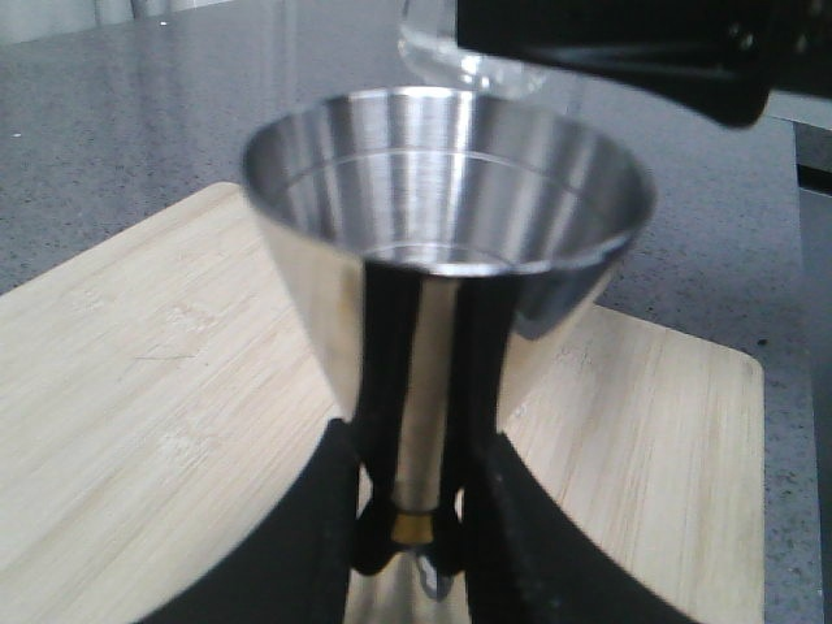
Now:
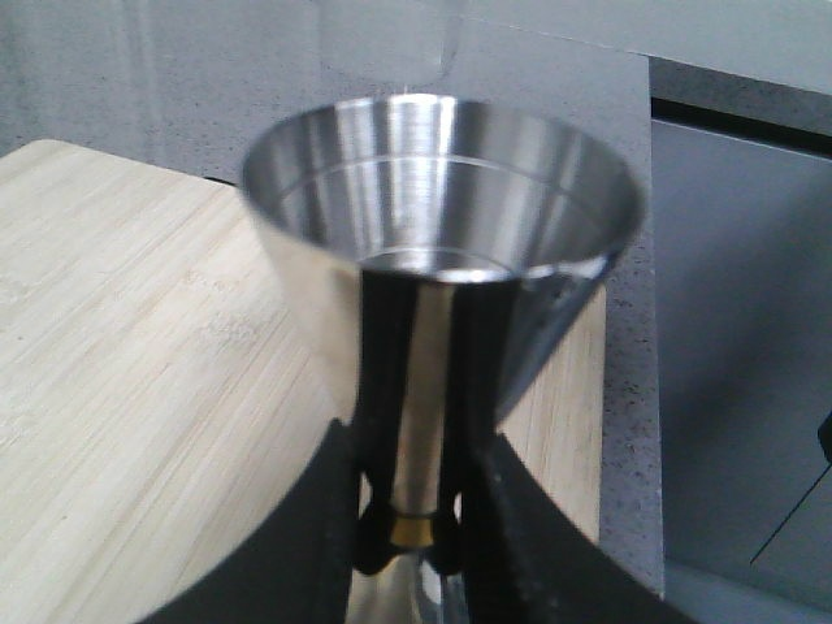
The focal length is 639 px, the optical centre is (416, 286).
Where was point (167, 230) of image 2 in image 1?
hidden
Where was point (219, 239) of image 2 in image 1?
hidden
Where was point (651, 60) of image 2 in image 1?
[797, 126]
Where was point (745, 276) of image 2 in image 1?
out of view
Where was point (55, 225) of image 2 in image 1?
[234, 262]
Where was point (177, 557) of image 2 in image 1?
hidden
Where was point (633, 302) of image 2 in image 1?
[787, 383]
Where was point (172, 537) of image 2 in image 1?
hidden
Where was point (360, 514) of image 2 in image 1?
on the gripper
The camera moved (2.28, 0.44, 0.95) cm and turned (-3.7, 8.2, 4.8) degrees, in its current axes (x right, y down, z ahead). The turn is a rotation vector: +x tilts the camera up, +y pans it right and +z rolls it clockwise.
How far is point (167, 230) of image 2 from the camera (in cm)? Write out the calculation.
Match in image 1: hidden, so can't triangulate
Estimated depth ≈ 26.7 cm
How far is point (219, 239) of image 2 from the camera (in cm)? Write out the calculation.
Match in image 1: hidden, so can't triangulate
Estimated depth ≈ 26.7 cm
